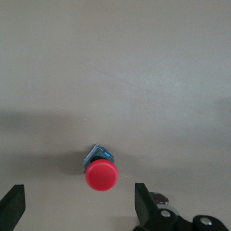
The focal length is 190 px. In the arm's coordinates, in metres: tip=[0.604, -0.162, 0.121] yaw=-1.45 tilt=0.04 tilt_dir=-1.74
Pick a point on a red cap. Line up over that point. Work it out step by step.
Red cap: pixel (101, 174)
Spot straight below the gripper: (82, 149)
Gap right in the picture ≈ 0.023 m
Gap up in the picture ≈ -0.010 m
Picture right, in the arm's axes = (cos(yaw), sin(yaw)) = (cos(-1.45), sin(-1.45)) = (0.121, -0.993)
Picture up, in the arm's axes = (-sin(yaw), cos(yaw)) = (0.993, 0.121)
Move = gap right × picture right + gap up × picture up = 0.023 × (0.121, -0.993) + (-0.010) × (0.993, 0.121) = (-0.007, -0.024) m
Target = tip + move = (0.604, -0.162) + (-0.007, -0.024) = (0.597, -0.186) m
Length of the move = √((-0.007)² + (-0.024)²) = 0.025 m
Lined up before moving (within 0.02 m)? 0.025 ≥ 0.02, so no
